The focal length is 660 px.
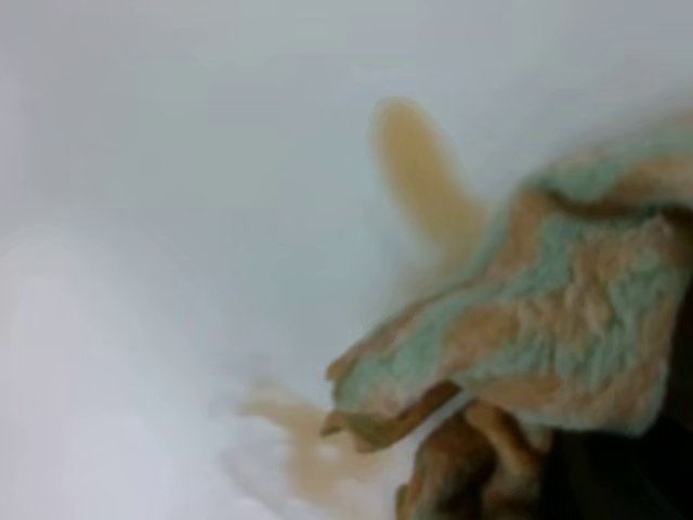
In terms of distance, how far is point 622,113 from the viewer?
0.405ft

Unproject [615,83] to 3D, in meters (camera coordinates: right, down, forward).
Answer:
(0.052, -0.036, 0.123)

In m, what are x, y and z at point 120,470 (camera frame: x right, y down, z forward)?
(-0.054, 0.048, 0.168)

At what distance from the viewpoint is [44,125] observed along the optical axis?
0.489 ft

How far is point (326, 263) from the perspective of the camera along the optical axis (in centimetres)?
14.3

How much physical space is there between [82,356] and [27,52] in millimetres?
71

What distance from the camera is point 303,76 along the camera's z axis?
134 millimetres

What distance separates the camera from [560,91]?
12.5 cm

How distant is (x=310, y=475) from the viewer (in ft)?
0.510

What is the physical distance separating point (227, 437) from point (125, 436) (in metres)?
0.027

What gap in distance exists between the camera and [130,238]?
152mm

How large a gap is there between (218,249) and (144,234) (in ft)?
0.058

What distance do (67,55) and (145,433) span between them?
0.090 metres

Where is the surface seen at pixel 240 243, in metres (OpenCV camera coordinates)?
(-0.021, -0.008, 0.146)

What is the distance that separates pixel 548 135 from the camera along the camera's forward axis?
0.417 feet

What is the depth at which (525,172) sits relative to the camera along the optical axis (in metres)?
0.129

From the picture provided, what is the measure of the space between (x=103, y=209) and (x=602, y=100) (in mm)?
108
